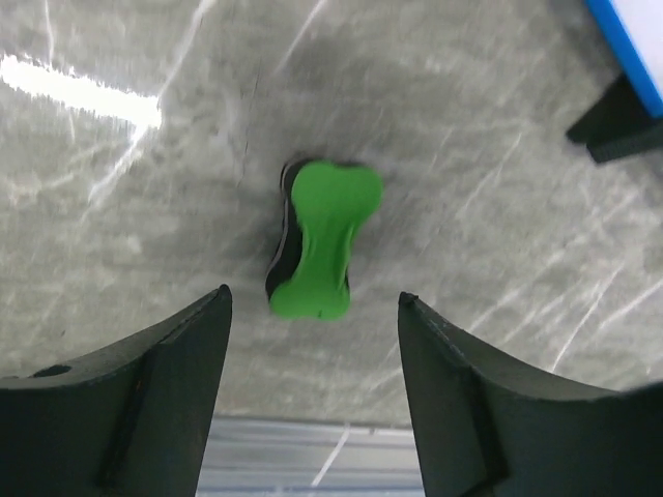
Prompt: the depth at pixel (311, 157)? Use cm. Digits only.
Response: 16.6

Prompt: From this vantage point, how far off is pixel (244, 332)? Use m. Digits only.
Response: 0.207

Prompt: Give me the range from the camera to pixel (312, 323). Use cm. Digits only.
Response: 21.2

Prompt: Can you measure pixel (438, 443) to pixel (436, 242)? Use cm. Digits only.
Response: 12.2

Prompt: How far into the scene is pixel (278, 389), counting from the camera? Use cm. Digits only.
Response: 23.3

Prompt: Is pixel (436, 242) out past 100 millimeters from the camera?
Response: Yes.

